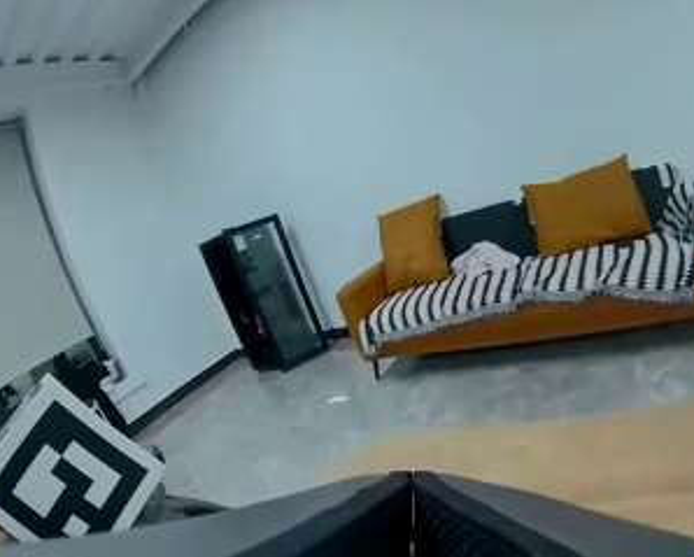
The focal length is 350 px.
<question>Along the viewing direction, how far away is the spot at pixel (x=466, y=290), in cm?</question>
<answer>143.4 cm</answer>
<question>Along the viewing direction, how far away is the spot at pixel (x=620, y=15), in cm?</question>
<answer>112.2 cm</answer>
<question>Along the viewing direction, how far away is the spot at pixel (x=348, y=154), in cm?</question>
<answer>206.3 cm</answer>
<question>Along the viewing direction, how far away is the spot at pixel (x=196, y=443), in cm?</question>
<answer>192.1 cm</answer>
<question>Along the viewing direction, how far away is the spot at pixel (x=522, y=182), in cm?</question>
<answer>162.6 cm</answer>
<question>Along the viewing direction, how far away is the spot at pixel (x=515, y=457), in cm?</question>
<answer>43.0 cm</answer>
